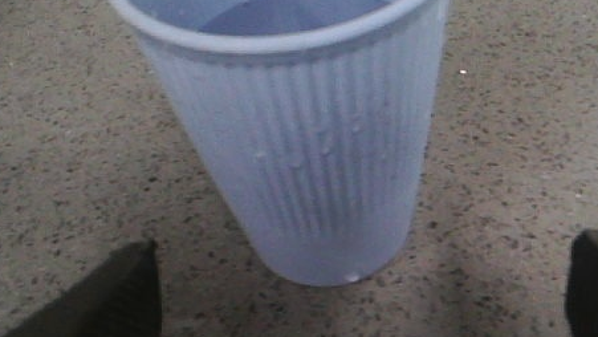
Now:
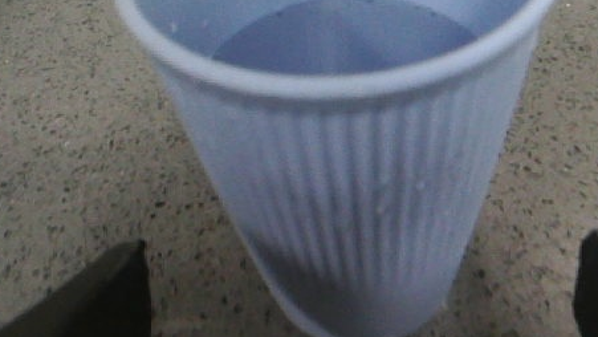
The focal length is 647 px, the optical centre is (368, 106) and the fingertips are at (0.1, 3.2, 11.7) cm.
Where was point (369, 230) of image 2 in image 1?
[319, 169]
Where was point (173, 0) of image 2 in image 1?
out of view
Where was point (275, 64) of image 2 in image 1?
[232, 31]
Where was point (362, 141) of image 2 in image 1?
[303, 89]
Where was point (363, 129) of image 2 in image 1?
[302, 78]
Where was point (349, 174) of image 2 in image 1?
[296, 119]
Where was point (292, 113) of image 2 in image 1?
[245, 67]
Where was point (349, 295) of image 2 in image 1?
[311, 233]
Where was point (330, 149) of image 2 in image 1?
[278, 97]
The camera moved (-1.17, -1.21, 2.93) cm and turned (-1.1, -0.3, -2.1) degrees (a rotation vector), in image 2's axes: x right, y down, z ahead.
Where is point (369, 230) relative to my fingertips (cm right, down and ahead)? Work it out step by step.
In image 1: (319, 169)
Lens distortion: small
With the camera's turn undone = (319, 169) rotated by (1.1, 0.3, 2.1) degrees = (320, 155)
Parallax in y = 155 − 230 = -75 px
Pixels from centre = 155 − 106 = 49 px
Depth = (focal length × move down − pixels from centre × move ahead) / parallax = (647 × (-1.21) − 49 × 2.93) / (-75) = (-782.87 − 143.57) / (-75) = -926.44 / (-75) = 12.4 cm
Right of the camera = (x − centre x) × depth / focal length = (369 − 368) × 12.4 / 647 = 0.0 cm
Down from the camera = (y − centre y) × depth / focal length = (230 − 106) × 12.4 / 647 = 2.4 cm
Offset = (right, down, depth) − fingertips = (0.0, 2.4, 12.4) − (0.1, 3.2, 11.7) = (-0.1, -0.8, 0.7) cm
Would the fingertips close on that exact spot? maybe
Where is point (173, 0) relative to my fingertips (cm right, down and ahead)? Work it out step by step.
In image 1: out of view, so can't triangulate
Depth ≈ 13.3 cm
Right of the camera = (x − centre x) × depth / focal length = (173 − 368) × 13.3 / 647 = -4.0 cm
Down from the camera = (y − centre y) × depth / focal length = (0 − 106) × 13.3 / 647 = -2.2 cm
Offset = (right, down, depth) − fingertips = (-4.0, -2.2, 13.3) − (0.1, 3.2, 11.7) = (-4.1, -5.4, 1.6) cm
Would the fingertips close on that exact spot? no
